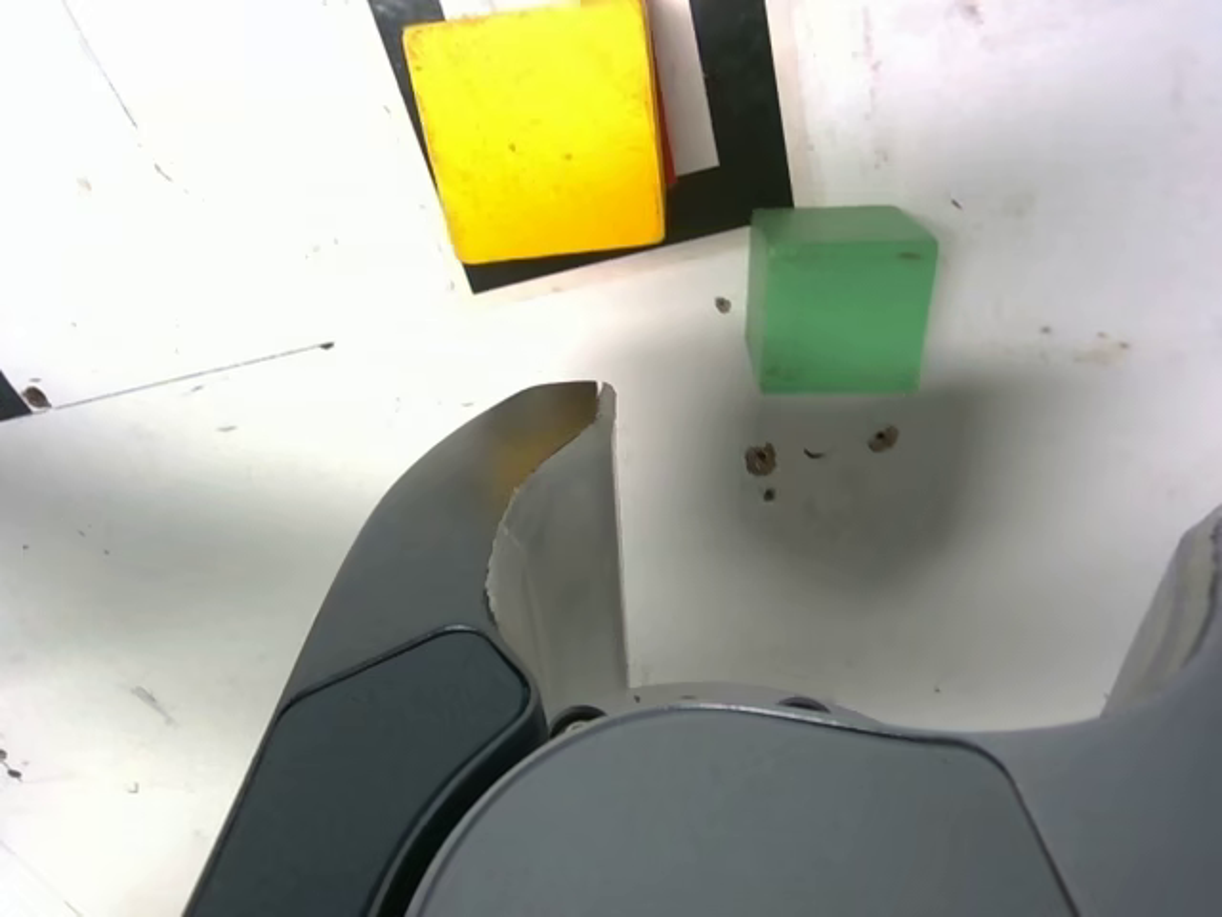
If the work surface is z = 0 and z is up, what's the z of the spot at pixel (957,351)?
0.0 inches

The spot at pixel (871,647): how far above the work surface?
0.0 inches

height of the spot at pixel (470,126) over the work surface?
3.2 inches

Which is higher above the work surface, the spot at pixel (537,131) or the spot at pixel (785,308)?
the spot at pixel (537,131)

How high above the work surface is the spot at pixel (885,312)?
1.6 inches

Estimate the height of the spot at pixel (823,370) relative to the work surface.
1.6 inches

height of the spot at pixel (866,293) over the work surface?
1.6 inches

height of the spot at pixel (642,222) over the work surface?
3.2 inches

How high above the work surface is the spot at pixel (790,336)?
1.6 inches

